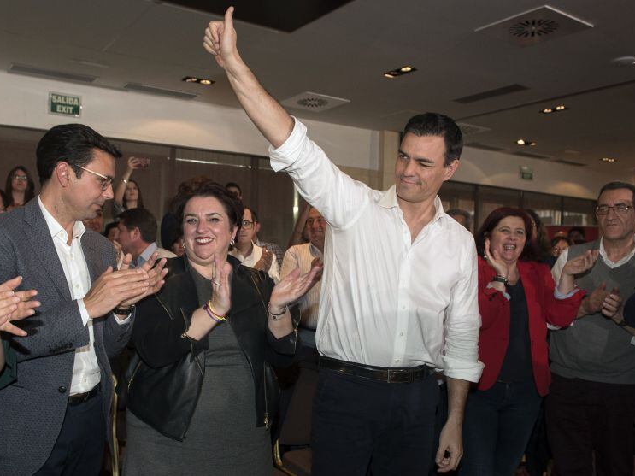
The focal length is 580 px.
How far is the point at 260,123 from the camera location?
1.57m

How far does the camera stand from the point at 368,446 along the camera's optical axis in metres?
2.05

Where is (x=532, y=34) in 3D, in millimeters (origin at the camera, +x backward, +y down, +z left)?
(-5130, -1816, -1915)

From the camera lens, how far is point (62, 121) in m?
7.25

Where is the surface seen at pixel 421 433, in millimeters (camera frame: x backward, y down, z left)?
(-2098, 714, -381)

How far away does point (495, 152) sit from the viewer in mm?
11456

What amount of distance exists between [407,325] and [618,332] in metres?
1.62

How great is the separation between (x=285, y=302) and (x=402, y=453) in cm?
70

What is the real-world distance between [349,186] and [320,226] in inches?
105

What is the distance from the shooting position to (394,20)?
16.0 feet

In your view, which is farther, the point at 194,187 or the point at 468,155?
the point at 468,155

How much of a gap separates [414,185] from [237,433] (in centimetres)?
110

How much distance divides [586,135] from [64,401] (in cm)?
957

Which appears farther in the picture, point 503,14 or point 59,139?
point 503,14

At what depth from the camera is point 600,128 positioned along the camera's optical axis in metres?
9.01

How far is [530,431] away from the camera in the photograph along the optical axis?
2904 millimetres

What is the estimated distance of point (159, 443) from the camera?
6.53 ft

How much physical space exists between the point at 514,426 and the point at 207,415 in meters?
1.65

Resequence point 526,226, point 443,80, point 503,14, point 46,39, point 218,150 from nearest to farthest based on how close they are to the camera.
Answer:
point 526,226 < point 503,14 < point 46,39 < point 443,80 < point 218,150

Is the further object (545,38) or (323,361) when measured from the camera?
(545,38)

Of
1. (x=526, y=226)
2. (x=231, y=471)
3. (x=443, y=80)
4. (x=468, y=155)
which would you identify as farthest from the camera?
(x=468, y=155)

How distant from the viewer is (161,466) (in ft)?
6.50

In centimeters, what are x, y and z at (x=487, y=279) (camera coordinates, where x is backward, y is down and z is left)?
(-297, 22, -88)
